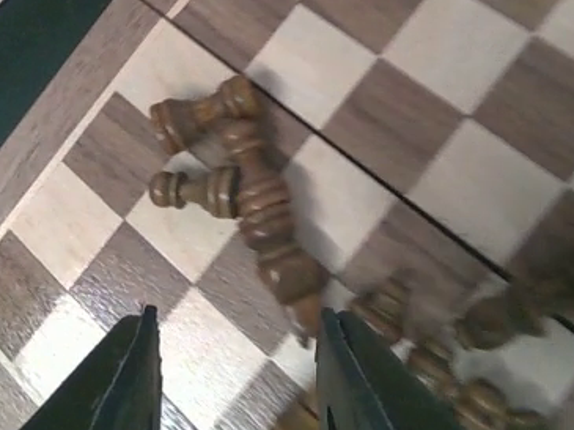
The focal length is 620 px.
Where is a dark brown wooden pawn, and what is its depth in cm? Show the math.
Position in the image: (180, 122)
Edges: (156, 133), (254, 89)
Span in pixels = √((254 - 156)² + (133 - 89)²) = 107 px
True span ≈ 3.2 cm
Depth = focal length × true span / span in pixels = 620 × 3.2 / 107 = 18.5 cm
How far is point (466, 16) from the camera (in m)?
0.177
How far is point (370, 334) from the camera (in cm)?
8.0
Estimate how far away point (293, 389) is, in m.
0.171
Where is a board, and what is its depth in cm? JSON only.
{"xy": [463, 136], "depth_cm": 17.1}
